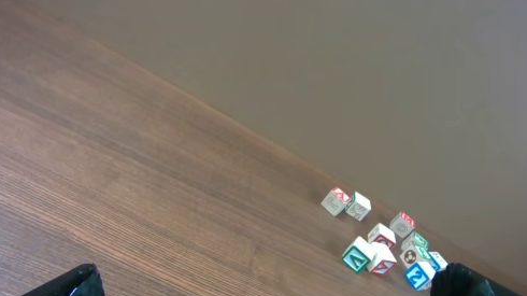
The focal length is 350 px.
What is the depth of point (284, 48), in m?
0.568
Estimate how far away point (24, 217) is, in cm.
26.4
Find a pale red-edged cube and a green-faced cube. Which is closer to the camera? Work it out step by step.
Pale red-edged cube: at (382, 235), depth ~ 51.2 cm
Green-faced cube: at (415, 239), depth ~ 56.6 cm
Depths: 51.2 < 56.6
Closer to the camera: pale red-edged cube
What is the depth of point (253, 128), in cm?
63.6
